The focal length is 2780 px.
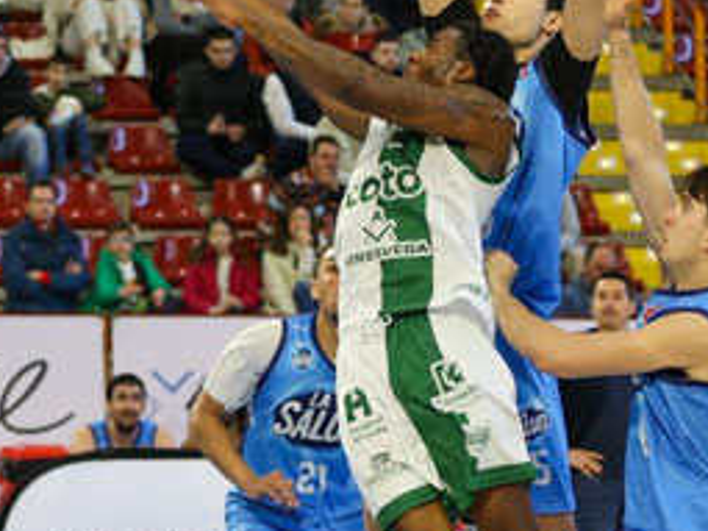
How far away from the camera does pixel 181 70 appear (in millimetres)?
19455

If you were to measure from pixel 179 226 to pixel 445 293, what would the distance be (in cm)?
1211

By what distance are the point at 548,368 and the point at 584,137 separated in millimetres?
868

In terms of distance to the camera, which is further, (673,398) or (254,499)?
(254,499)

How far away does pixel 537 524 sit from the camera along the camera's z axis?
280 inches

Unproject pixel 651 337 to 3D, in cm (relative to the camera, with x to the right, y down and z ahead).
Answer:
(76, 19, 706)

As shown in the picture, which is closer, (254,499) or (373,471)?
(373,471)

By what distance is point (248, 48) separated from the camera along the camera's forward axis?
19.8 meters

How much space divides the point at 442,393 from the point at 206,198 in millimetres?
12802

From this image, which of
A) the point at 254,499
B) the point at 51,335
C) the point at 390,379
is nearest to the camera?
the point at 390,379

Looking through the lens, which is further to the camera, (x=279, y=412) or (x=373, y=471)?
(x=279, y=412)

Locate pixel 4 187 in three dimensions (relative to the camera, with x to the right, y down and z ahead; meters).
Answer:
(-2.32, -0.52, 18.74)

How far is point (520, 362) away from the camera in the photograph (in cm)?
721

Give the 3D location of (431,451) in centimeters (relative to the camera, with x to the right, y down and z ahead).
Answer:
(19, 45, 668)

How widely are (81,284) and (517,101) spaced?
10.5 m

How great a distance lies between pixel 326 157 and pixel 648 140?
9897 millimetres

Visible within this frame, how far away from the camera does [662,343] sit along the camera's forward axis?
7.08m

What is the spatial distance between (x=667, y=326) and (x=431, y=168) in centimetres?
81

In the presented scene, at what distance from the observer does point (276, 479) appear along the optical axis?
9.02 metres

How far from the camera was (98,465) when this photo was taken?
14.2m

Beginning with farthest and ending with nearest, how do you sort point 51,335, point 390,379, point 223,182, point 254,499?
point 223,182
point 51,335
point 254,499
point 390,379

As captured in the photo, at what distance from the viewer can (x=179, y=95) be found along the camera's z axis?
19287mm

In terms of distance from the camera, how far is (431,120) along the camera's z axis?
262 inches
